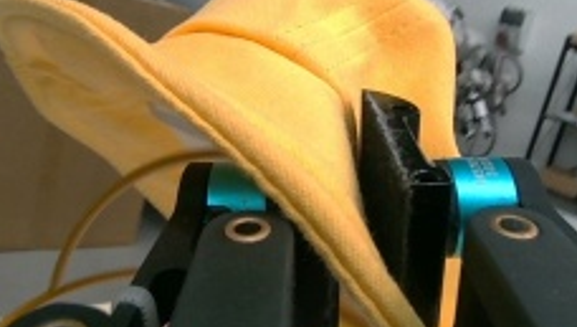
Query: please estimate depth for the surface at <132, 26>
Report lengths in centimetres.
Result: 163.0 cm.
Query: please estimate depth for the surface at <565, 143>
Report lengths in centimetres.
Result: 319.9 cm.
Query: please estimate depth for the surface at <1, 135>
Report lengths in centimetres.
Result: 152.5 cm.
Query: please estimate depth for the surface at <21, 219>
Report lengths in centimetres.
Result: 168.1 cm.
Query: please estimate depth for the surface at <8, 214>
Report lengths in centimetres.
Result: 164.9 cm.
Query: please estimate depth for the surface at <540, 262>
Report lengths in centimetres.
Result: 6.5 cm.
